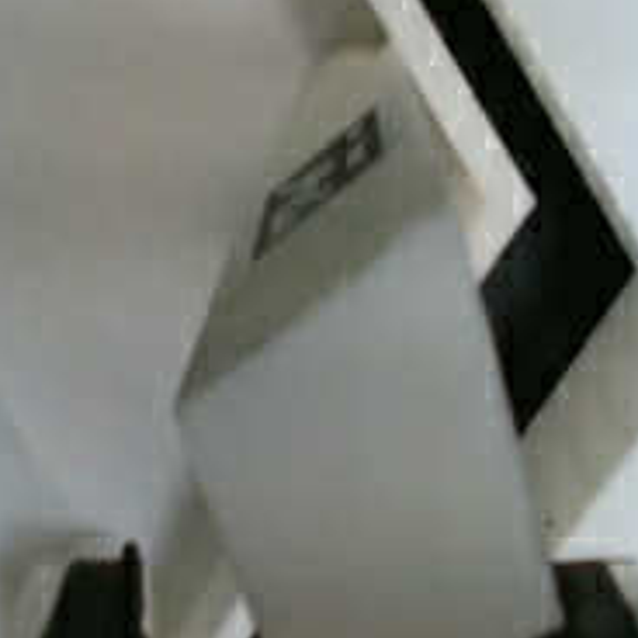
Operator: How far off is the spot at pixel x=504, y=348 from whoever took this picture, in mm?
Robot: 150 mm
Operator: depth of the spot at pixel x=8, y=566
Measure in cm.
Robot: 17.5 cm
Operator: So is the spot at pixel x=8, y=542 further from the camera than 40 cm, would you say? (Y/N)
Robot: N
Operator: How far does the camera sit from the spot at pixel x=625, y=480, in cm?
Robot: 13.2 cm
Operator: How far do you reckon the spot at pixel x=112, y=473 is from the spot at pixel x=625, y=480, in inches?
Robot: 5.5 in
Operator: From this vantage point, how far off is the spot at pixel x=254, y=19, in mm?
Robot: 134 mm
